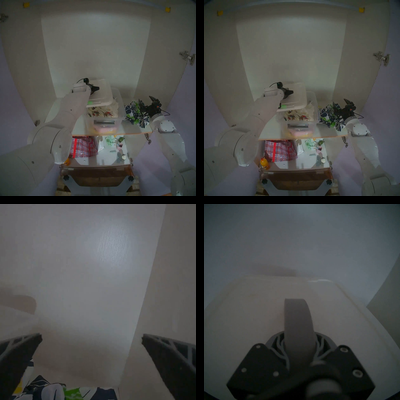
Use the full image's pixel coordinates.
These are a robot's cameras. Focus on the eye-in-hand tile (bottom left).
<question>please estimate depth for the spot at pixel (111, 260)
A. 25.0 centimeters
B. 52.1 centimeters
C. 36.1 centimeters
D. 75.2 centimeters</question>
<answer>B. 52.1 centimeters</answer>
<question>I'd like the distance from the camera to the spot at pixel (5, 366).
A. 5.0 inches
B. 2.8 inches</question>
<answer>B. 2.8 inches</answer>
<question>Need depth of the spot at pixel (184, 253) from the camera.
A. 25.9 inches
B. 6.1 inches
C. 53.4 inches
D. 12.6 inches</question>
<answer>D. 12.6 inches</answer>
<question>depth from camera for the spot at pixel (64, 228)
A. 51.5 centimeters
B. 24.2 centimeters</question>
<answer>A. 51.5 centimeters</answer>
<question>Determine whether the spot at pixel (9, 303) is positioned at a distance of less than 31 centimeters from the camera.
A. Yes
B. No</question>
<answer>B. No</answer>
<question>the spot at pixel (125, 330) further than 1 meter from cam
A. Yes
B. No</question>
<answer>B. No</answer>
